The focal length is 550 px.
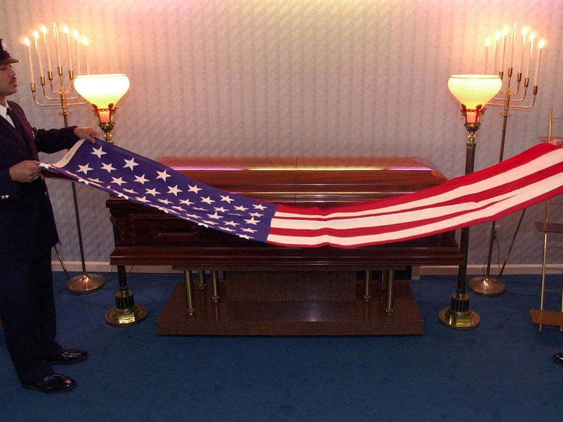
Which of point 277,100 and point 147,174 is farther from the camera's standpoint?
point 277,100

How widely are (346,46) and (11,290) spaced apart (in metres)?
2.47

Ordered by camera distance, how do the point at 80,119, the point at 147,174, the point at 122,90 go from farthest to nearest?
the point at 80,119 → the point at 122,90 → the point at 147,174

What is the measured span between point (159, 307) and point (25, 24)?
81.3 inches

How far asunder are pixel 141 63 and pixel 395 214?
2149mm

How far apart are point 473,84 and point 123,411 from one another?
2.39m

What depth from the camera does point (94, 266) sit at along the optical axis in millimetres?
4269

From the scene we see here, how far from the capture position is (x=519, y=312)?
11.4ft

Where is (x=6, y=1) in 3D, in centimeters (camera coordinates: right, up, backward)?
(-179, 137, -373)

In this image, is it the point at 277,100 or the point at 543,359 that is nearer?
the point at 543,359

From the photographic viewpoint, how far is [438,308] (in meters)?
3.55

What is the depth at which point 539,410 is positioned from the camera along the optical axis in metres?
2.49

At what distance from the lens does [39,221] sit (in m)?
2.67

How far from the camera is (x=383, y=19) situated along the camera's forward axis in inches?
142

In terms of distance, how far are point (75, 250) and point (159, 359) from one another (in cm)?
160

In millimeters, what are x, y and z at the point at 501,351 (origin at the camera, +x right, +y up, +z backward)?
(1234, -788, -3005)

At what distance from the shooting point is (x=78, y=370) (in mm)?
2954

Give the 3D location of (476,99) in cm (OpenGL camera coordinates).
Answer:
(106, 61, -293)

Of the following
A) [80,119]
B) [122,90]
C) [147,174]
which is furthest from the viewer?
[80,119]

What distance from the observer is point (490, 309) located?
11.5 feet

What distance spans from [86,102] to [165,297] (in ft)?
4.71

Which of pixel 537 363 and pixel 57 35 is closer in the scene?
pixel 537 363

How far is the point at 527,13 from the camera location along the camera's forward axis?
140 inches
